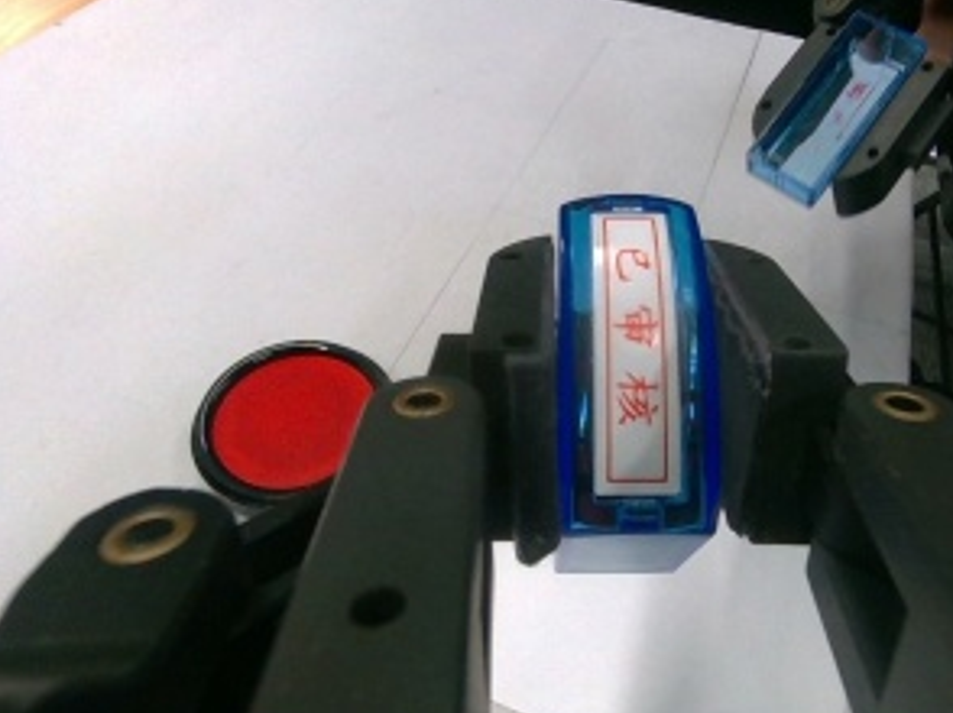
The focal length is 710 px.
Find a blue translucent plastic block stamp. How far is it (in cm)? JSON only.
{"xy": [802, 147], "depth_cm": 19.3}
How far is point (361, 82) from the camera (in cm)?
39.8
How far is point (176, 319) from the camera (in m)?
0.282
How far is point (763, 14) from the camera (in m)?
0.518
